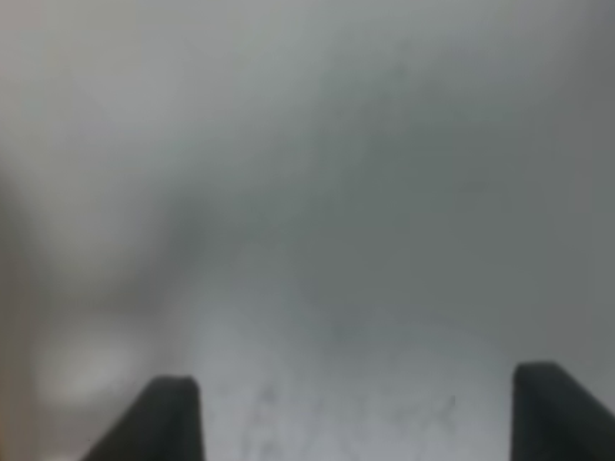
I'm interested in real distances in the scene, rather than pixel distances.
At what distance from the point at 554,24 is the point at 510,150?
0.027 meters

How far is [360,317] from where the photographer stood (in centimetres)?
16.9

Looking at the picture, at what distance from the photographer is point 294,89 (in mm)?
171

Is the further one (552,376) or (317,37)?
(317,37)

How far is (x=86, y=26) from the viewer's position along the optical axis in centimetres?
17.1

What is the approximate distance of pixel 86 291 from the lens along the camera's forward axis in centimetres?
16.8

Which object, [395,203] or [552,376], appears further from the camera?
[395,203]

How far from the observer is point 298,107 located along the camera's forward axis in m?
0.171

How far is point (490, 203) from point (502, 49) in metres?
0.031

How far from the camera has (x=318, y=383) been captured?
0.168 metres

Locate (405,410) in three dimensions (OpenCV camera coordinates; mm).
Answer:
(19, 35, 168)

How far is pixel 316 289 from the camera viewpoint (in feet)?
0.554

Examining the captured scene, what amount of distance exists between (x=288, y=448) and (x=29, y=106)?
8.4 cm

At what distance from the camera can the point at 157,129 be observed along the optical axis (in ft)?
0.557

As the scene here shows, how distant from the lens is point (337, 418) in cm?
16.8

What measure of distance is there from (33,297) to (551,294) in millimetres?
101

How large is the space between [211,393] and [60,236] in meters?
0.042

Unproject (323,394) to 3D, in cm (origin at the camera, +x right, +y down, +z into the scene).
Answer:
(0.3, 3.2, 16.8)

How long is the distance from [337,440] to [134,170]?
66mm

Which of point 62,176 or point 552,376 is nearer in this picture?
point 552,376

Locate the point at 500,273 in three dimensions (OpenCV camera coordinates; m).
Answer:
(0.038, 0.008, 0.170)
